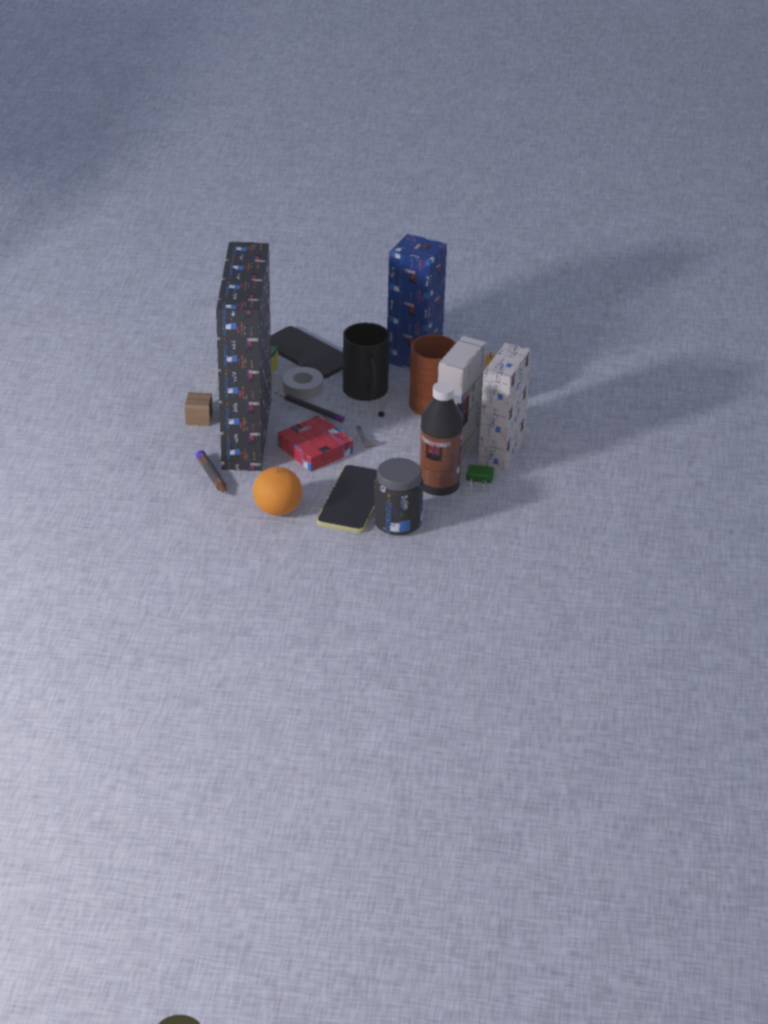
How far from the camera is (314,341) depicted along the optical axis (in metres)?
3.31

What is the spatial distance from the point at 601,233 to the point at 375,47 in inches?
34.36

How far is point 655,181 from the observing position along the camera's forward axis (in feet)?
12.45

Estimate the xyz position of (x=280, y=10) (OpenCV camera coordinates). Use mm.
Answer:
(-223, -1083, 4386)

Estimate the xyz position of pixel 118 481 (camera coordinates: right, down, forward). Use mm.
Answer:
(-393, -45, 3009)

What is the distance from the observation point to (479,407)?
3073 mm

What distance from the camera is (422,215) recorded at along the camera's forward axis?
3673mm

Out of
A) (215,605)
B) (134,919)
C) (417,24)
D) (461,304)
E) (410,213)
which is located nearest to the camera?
(134,919)

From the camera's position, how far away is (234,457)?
118.98 inches

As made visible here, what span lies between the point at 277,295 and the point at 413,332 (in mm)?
327

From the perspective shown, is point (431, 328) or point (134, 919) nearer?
point (134, 919)

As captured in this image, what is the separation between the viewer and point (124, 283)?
3462 millimetres

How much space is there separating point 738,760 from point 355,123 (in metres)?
1.83

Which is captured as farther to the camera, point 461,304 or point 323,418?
point 461,304

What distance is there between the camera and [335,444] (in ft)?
10.01

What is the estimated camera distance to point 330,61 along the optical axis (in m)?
4.19

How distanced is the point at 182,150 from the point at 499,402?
116.0 centimetres
